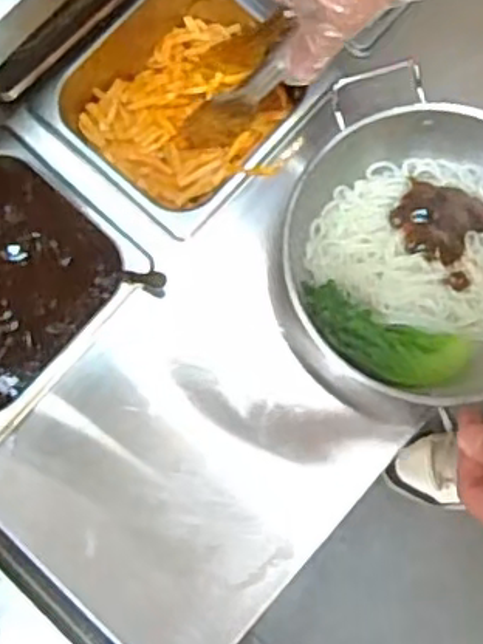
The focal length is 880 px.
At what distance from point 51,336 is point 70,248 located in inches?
2.74

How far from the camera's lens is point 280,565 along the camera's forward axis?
0.583 m

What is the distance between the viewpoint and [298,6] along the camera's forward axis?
1.634 ft

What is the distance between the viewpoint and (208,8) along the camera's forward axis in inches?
26.31

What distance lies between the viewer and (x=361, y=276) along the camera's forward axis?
0.583m

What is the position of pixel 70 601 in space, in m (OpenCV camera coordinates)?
(-0.111, 0.179, 0.584)

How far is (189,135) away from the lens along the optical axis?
25.85 inches

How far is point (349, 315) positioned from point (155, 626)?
9.25 inches

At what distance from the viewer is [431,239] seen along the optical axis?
58.1 cm

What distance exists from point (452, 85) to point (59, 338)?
345mm

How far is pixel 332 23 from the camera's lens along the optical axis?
48.8 cm

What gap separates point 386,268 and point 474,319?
68mm

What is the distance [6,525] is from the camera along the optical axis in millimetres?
589

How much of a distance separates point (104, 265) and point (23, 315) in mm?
72

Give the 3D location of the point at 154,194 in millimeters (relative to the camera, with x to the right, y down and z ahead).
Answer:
(-64, -95, 644)

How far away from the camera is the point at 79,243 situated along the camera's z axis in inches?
26.76

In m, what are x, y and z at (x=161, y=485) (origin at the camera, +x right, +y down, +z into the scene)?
(-0.053, 0.107, 0.597)
